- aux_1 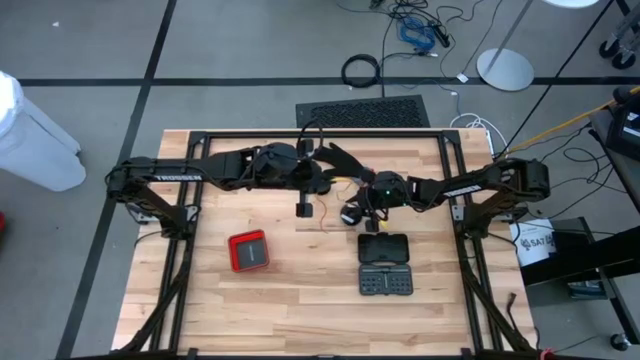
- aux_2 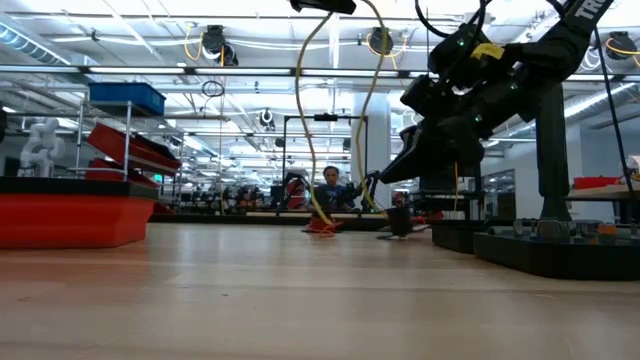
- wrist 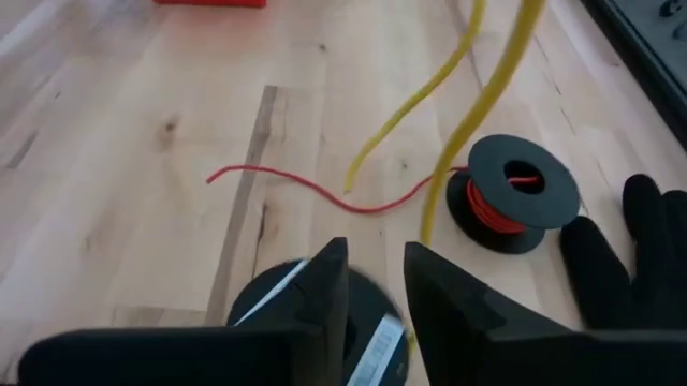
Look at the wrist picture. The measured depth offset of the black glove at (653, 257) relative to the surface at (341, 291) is five inches.
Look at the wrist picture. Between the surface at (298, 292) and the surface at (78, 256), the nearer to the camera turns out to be the surface at (298, 292).
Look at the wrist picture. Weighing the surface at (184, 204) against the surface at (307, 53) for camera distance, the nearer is the surface at (184, 204).
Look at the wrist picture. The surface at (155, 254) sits seven inches from the camera.
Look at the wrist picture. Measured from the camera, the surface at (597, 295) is eight inches away.
